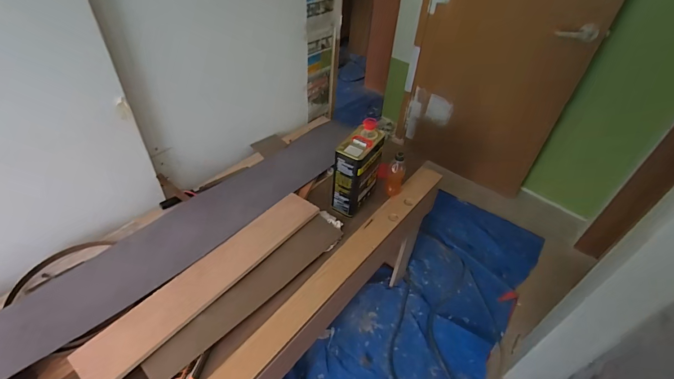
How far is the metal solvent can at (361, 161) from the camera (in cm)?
106.6
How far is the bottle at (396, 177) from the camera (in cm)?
115.7
